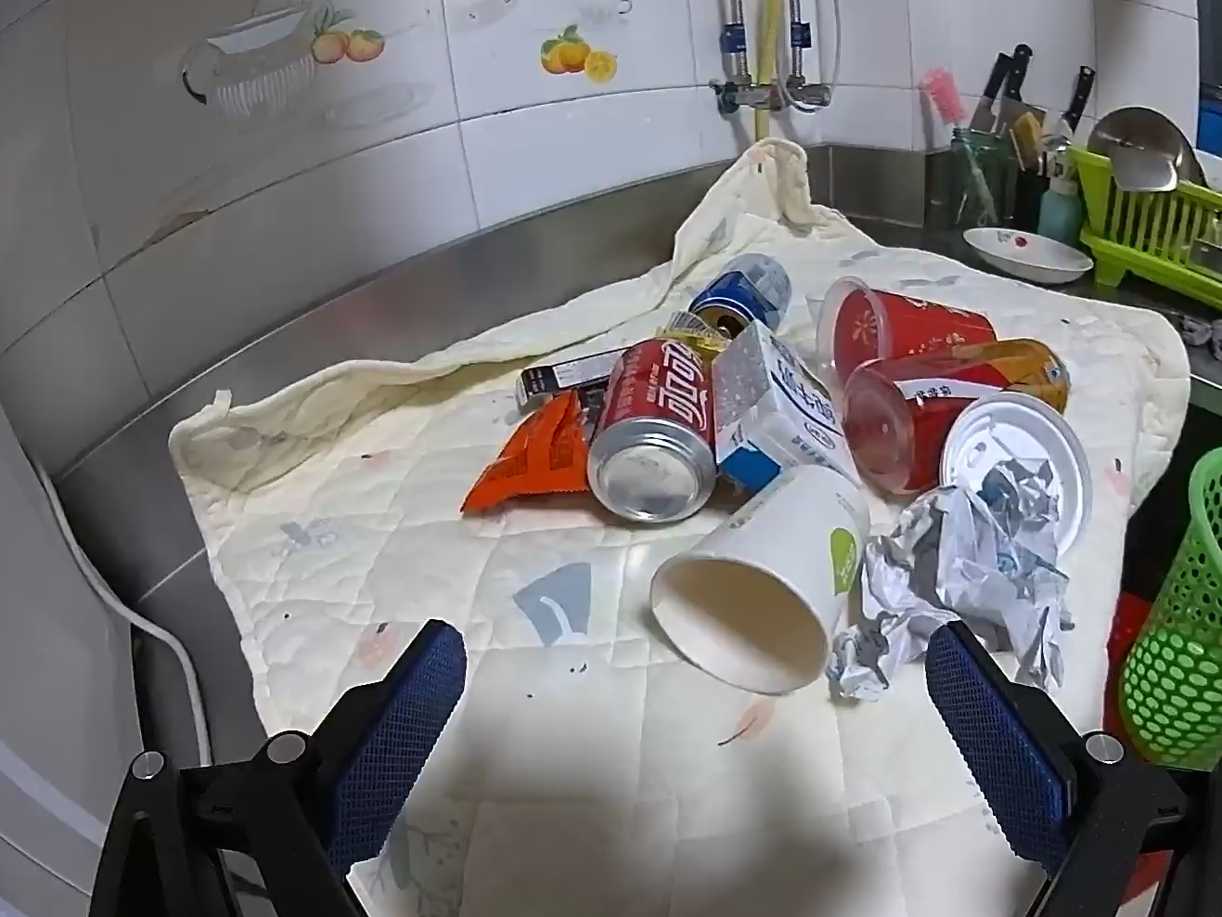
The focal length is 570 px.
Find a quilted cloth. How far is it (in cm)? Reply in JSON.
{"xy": [340, 515], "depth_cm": 32.6}
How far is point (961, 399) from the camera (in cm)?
27.0
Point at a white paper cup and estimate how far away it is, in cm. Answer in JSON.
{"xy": [766, 579], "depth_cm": 18.8}
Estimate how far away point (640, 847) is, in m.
0.17
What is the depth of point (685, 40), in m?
0.55
